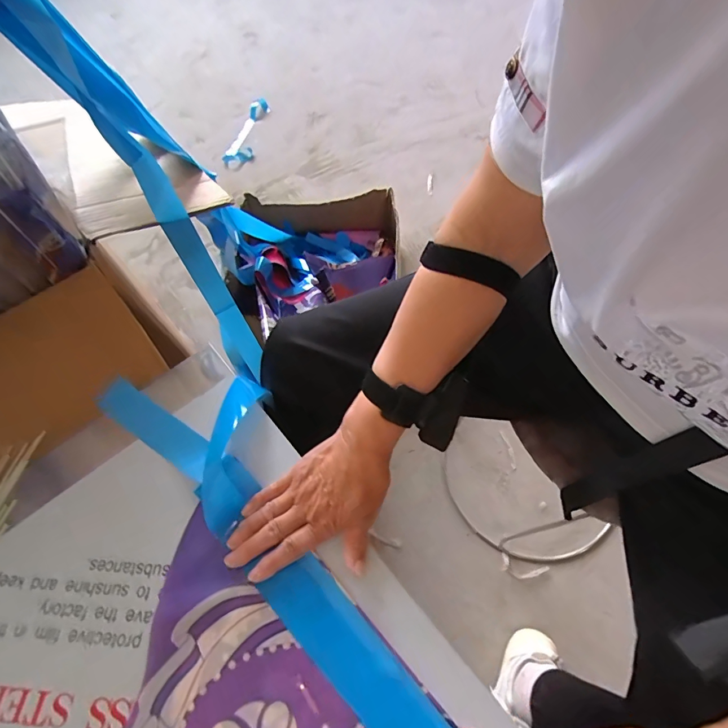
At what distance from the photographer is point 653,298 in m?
0.201

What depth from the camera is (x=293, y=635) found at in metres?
0.353

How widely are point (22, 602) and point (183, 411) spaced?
21.2cm

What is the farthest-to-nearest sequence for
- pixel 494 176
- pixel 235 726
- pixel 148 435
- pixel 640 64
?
pixel 148 435, pixel 235 726, pixel 494 176, pixel 640 64

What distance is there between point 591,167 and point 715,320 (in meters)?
0.089

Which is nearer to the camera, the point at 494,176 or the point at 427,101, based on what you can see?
the point at 494,176

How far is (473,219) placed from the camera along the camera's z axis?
30.8 centimetres

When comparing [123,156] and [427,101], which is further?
[427,101]

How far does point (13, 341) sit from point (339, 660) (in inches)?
20.17

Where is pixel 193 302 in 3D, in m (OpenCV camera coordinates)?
(-0.433, -0.157, 1.045)

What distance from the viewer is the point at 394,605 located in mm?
369

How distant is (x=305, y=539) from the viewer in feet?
1.216

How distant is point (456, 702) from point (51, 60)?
2.566ft

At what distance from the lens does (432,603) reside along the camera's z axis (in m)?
0.722

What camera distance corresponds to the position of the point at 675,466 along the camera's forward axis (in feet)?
1.002

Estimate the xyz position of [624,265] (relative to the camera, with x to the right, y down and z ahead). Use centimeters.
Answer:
(12.8, -4.8, 20.3)

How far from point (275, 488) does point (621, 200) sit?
1.152 ft

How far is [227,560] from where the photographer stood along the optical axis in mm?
376

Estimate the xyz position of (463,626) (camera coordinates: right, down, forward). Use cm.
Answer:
(17.0, 44.9, 70.6)

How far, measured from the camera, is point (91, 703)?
336 millimetres

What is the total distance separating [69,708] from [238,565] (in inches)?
6.45

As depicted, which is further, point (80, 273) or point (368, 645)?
point (80, 273)

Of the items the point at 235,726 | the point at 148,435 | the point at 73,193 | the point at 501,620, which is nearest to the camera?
the point at 235,726
